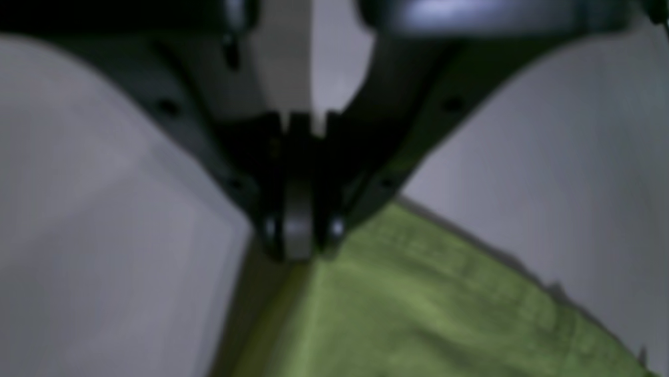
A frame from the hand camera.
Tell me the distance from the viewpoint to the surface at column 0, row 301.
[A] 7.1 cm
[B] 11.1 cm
[A] 7.1 cm
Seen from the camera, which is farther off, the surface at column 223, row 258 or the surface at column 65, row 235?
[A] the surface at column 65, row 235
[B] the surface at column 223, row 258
[B] the surface at column 223, row 258
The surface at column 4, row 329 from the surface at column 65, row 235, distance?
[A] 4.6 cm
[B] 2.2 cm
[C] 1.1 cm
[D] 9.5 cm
[B] 2.2 cm
